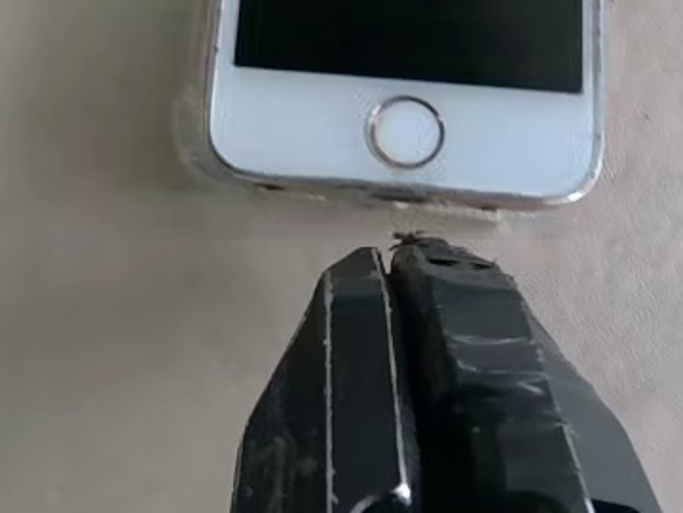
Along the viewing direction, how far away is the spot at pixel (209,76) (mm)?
99 millimetres
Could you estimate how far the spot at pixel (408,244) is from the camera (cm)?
9.8 centimetres
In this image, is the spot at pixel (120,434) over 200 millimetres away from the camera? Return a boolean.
false
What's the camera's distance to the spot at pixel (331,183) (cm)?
10.1 centimetres
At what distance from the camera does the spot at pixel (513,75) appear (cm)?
10.5 centimetres
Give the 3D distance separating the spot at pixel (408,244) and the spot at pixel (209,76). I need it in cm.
3.5 centimetres
